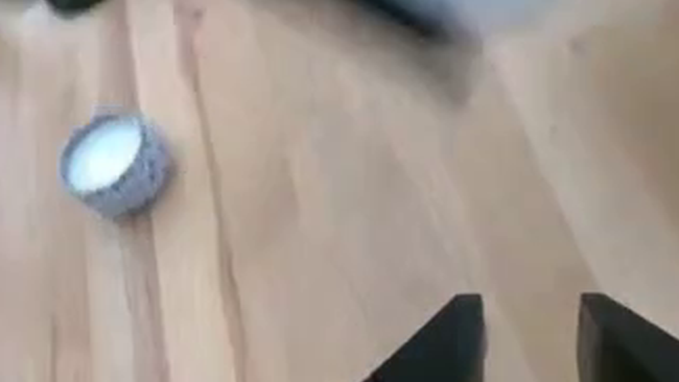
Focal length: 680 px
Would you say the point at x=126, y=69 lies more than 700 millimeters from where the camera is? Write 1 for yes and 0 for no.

0

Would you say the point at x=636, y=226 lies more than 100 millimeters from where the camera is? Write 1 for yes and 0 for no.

1

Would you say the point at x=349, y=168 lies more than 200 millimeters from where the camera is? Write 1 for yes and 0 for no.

1

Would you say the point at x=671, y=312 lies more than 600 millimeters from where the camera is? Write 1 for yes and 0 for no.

0

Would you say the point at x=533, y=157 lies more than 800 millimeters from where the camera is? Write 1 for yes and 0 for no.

0

